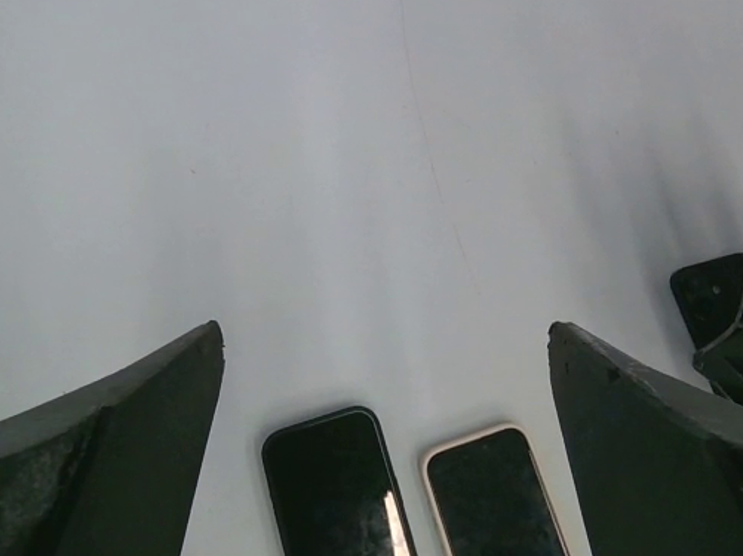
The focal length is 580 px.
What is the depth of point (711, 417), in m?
0.085
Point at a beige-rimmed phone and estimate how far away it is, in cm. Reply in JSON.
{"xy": [502, 540], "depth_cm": 35.2}
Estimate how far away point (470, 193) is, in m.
0.429
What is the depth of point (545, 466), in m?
0.379
